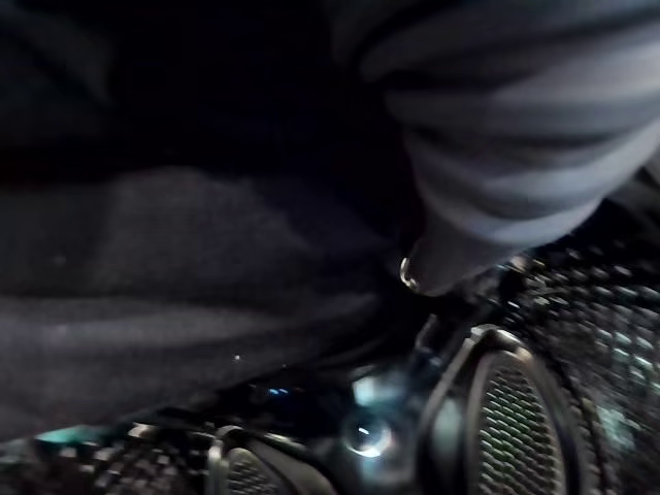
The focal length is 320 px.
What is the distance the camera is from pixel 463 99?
62 millimetres

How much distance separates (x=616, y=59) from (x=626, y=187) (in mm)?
73

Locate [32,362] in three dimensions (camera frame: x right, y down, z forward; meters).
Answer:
(-0.098, 0.031, 0.103)

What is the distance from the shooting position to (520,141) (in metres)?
0.06

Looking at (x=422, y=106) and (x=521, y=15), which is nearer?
(x=521, y=15)

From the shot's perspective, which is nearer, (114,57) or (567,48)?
(567,48)

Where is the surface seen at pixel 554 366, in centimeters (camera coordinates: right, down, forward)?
(4.8, 2.2, 7.1)

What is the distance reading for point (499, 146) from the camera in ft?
0.22

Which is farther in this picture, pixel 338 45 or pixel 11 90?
pixel 11 90

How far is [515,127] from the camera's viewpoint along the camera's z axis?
0.200 ft

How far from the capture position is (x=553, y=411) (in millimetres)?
68

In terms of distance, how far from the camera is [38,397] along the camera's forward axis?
0.11m

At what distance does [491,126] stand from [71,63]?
113 mm

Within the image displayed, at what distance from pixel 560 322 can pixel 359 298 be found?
7.4 centimetres

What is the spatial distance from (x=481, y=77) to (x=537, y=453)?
0.250 feet

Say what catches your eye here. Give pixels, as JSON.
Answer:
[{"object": "perforated metal drum", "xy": [516, 422]}]

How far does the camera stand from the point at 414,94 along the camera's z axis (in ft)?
0.22

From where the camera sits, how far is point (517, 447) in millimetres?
72
